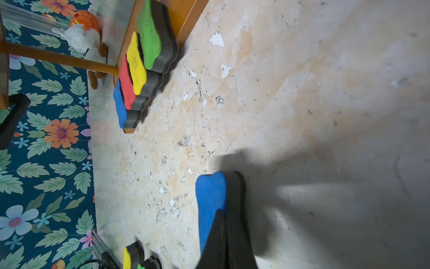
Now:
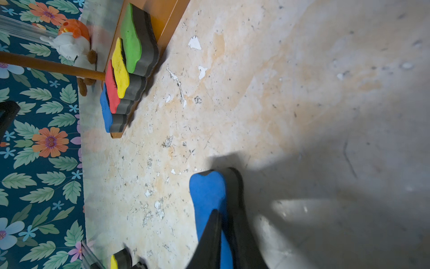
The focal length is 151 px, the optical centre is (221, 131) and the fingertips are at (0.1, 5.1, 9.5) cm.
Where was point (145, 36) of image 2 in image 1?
[164, 31]
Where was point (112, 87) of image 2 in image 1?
[127, 83]
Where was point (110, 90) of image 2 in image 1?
[125, 86]
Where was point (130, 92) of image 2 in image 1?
[146, 88]
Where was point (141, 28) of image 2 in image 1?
[160, 23]
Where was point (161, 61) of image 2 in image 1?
[179, 57]
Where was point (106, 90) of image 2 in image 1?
[120, 85]
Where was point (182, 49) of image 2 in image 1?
[202, 45]
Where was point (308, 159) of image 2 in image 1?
[349, 171]
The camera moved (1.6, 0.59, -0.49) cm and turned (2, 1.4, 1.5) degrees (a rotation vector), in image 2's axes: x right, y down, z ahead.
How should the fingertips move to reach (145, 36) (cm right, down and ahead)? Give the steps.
In image 1: (164, 31)
Lens distortion: small
Without the rotation = (164, 31) rotated by (-2, -1.4, -1.5) degrees = (159, 39)
Parallax in x = 159 - 145 = 14 px
Pixels from centre = 159 - 221 = -62 px
Depth = (focal length * move right - pixels from centre * move ahead) / parallax = (151 * 1.6 - (-62) * (-0.49)) / 14 = (241.6 - 30.38) / 14 = 211.22 / 14 = 15.1 cm
Right of the camera: about -7.6 cm
Down from the camera: about -8.8 cm
From the fingertips = (right, down, depth) - fingertips = (-7.6, -8.8, 15.1) - (0.1, 5.1, 9.5) = (-7.7, -13.9, 5.6) cm
Is that point where the fingertips would close? no
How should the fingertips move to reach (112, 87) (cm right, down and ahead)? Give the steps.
In image 1: (127, 83)
Lens distortion: small
Without the rotation = (127, 83) rotated by (-2, -1.4, -1.5) degrees = (122, 91)
Parallax in x = 122 - 112 = 10 px
Pixels from centre = 122 - 221 = -99 px
Depth = (focal length * move right - pixels from centre * move ahead) / parallax = (151 * 1.6 - (-99) * (-0.49)) / 10 = (241.6 - 48.51) / 10 = 193.09 / 10 = 19.3 cm
Right of the camera: about -14.0 cm
Down from the camera: about -5.2 cm
From the fingertips = (right, down, depth) - fingertips = (-14.0, -5.2, 19.3) - (0.1, 5.1, 9.5) = (-14.1, -10.3, 9.8) cm
Is that point where the fingertips would close? no
